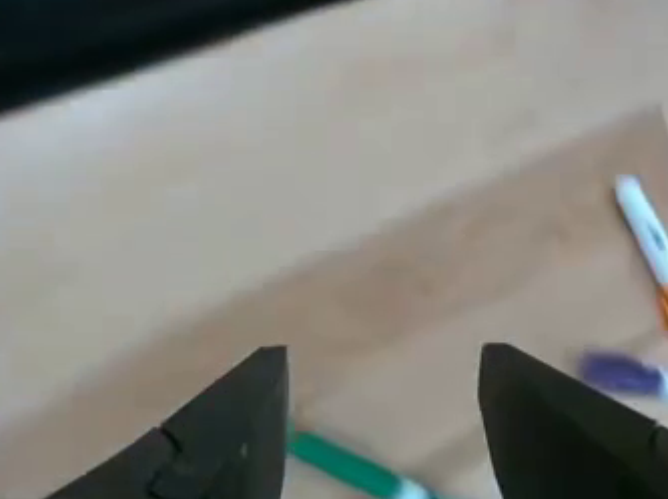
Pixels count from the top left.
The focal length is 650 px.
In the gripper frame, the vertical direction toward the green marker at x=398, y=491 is down.
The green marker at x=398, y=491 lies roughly 14.8 centimetres from the fingertips.
